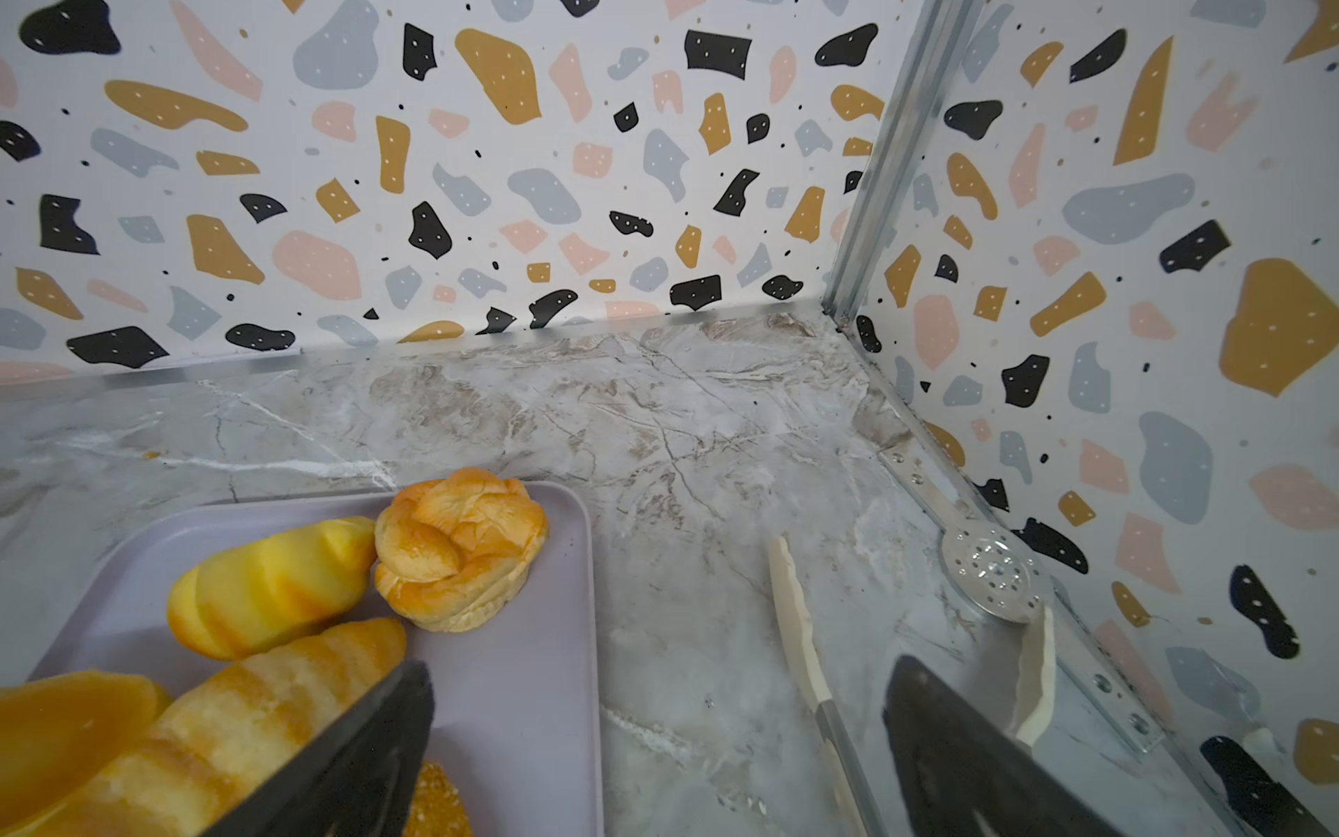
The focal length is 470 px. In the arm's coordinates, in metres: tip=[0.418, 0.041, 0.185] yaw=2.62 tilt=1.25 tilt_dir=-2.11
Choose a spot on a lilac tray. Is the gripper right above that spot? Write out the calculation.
Lilac tray: pixel (513, 742)
Spot straight below the gripper: (644, 814)
Error right in the image ≈ -0.063 m
Error up in the image ≈ 0.026 m
Image right, in the arm's axes = (cos(yaw), sin(yaw)) = (cos(2.62), sin(2.62)) = (-0.867, 0.498)
Image up, in the arm's axes = (-sin(yaw), cos(yaw)) = (-0.498, -0.867)
Move = error right · image right + error up · image up = -0.063 · (-0.867, 0.498) + 0.026 · (-0.498, -0.867) = (0.042, -0.054) m
Target = tip + move = (0.418, 0.041) + (0.042, -0.054) = (0.460, -0.013) m
Distance to move = √(0.042² + (-0.054)²) = 0.068 m
Lined up (within 0.02 m)? 0.068 ≥ 0.02, so no
